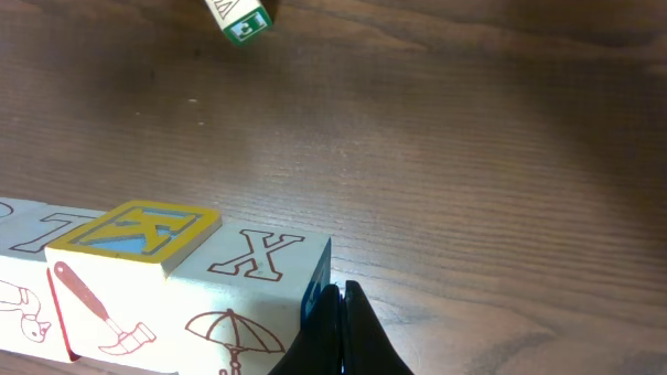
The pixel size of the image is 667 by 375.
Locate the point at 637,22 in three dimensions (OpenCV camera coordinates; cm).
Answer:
(19.5, -10.6, 22.6)

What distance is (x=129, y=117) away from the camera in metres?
0.26

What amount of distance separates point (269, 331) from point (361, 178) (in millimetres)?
175

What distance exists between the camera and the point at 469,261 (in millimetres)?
243

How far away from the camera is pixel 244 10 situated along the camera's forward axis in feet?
0.71

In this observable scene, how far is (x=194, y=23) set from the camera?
0.833 ft

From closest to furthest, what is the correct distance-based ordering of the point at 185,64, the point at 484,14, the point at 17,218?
1. the point at 17,218
2. the point at 484,14
3. the point at 185,64

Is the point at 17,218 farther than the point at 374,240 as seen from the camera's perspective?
No

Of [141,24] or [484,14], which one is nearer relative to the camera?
[484,14]

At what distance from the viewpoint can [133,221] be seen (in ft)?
0.32

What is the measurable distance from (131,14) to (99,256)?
24.5 centimetres

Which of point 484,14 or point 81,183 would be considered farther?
point 81,183

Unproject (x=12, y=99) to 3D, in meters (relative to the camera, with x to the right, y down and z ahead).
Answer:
(-0.246, -0.067, 0.270)

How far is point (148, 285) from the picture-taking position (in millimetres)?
83

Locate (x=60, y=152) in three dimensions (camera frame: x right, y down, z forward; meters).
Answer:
(-0.208, -0.026, 0.268)

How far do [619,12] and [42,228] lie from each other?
0.32 metres

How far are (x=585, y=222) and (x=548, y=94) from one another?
0.288 ft

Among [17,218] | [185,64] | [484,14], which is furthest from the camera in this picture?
[185,64]

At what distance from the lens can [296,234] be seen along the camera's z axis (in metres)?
0.10

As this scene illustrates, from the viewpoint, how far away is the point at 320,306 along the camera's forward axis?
0.257ft

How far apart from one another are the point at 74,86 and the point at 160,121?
7.4cm

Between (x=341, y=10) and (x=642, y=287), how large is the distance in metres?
0.27

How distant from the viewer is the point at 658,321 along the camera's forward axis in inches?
9.19
